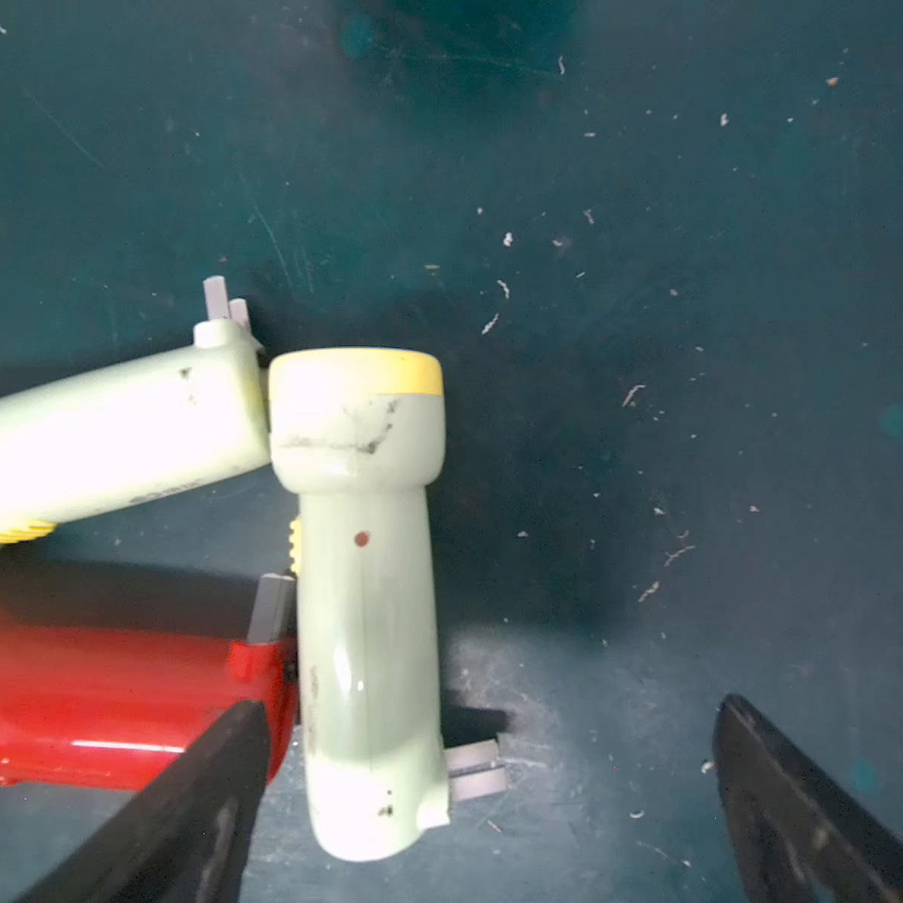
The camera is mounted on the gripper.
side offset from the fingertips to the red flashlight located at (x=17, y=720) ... 5 inches to the left
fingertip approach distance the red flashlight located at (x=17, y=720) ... 1 inch
